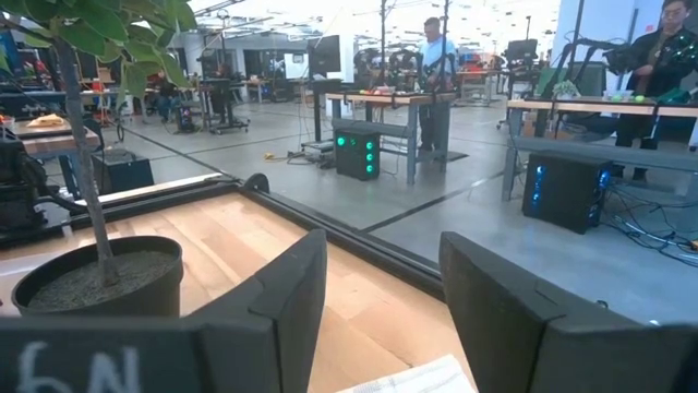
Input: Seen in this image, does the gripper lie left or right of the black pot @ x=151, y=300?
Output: Right.
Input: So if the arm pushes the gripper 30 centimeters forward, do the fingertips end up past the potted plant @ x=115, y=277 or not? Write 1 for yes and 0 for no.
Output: 1
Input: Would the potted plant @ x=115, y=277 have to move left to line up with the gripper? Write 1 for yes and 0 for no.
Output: 0
